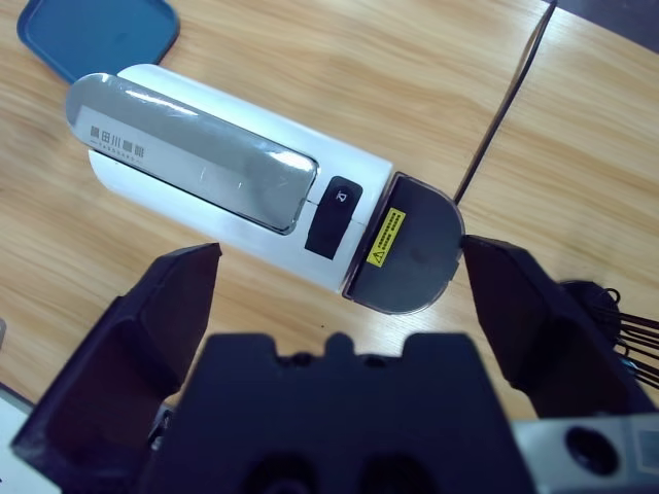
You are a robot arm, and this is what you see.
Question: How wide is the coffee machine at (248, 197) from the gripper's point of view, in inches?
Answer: 3.6

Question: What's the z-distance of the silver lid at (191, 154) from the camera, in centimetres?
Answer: 18.8

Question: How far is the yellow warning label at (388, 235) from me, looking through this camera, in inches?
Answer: 9.1

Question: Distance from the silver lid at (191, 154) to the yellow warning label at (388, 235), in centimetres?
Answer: 14.4

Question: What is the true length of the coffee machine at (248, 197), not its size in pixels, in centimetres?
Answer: 28.3

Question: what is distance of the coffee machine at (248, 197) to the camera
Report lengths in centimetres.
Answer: 18.7

